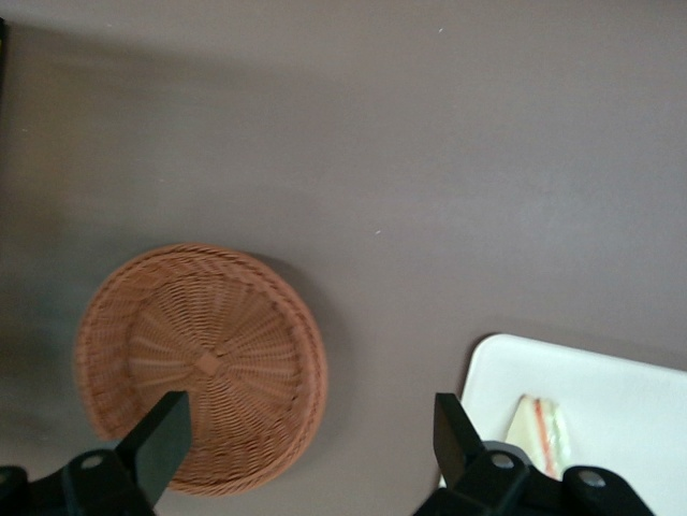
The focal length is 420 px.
Input: Checking: how far is the tray at pixel (601, 399) from my camera right now, in cm? Roughly is fine.
Output: 49
Input: Please compare the sandwich at pixel (539, 433) and the point at (111, 487) and say which is nearer to the camera.
Output: point at (111, 487)
Input: Is the point at (476, 36) located more distant from the camera compared to the point at (179, 453)?
Output: Yes.
Input: Find the depth of the point at (318, 271). (Unit: cm) Roughly is fine.
Output: 50
Input: How far away does the point at (141, 140) sit from the point where this was shot, in cm? Roughly is fine.
Output: 50
